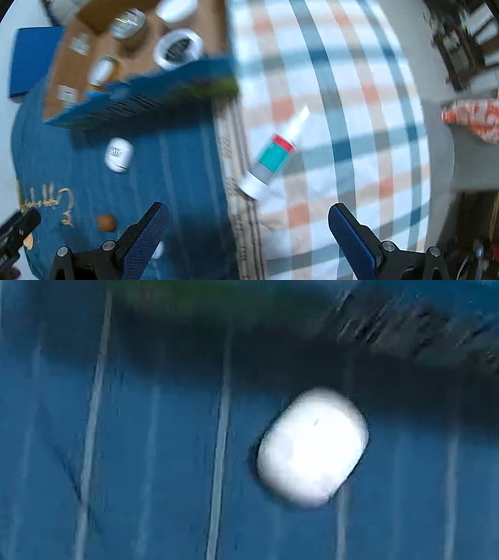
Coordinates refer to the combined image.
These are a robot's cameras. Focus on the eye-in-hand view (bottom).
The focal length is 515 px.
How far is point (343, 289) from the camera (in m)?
0.196
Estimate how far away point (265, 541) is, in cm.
26.4
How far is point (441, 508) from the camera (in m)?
0.268
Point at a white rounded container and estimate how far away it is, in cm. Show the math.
Position in the image: (313, 447)
Edge pixels: (275, 419), (349, 476)
Apparent size = √((349 − 275)² + (476 − 419)²) = 93 px
Actual size ≈ 4.8 cm
Distance from the camera = focal length × actual size / apparent size = 515 × 4.8 / 93 = 26.6 cm
